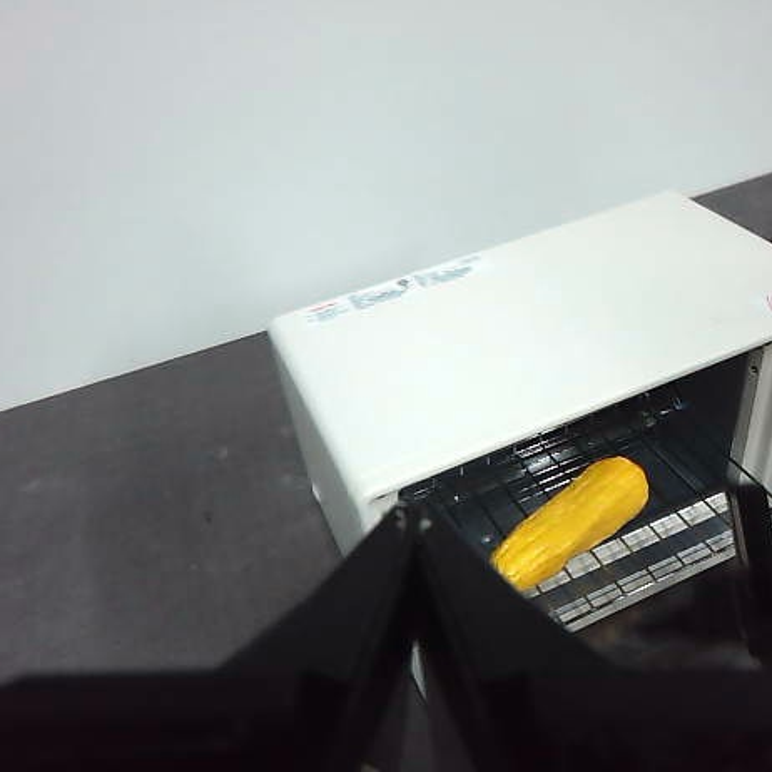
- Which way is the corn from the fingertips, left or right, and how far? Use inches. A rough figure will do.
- right 4 inches
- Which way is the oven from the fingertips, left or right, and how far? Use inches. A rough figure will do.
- right 3 inches
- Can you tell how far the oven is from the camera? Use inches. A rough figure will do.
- 20 inches
